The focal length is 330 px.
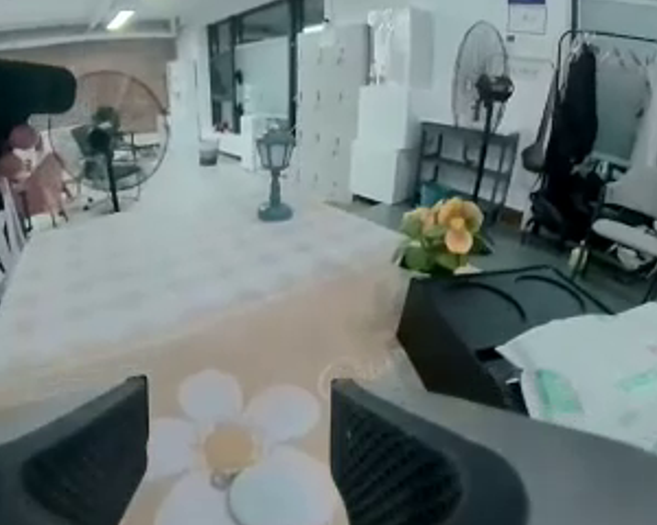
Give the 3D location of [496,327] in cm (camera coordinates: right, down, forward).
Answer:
(15.9, 6.2, 31.7)

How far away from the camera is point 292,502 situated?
230 mm

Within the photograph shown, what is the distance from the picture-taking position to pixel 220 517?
0.682 ft

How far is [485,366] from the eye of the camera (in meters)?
0.266

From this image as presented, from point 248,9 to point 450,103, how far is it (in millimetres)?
3562

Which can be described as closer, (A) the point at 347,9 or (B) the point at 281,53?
(A) the point at 347,9

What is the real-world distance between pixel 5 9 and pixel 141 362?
6.158 m

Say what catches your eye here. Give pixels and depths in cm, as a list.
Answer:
- tape measure (279, 495): 23.2 cm

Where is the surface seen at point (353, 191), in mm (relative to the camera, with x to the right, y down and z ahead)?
(267, -709, 3367)

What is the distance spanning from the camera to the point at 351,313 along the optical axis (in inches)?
17.35

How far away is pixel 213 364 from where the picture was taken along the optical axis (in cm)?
33.4

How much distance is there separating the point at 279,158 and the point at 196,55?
614.9 centimetres

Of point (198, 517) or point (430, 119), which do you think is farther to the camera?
point (430, 119)

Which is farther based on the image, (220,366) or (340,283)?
(340,283)

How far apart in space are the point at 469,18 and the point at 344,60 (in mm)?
1177

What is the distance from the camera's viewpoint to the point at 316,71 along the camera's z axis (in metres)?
3.168

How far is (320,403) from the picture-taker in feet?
1.035

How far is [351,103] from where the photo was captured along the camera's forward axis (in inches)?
120.23
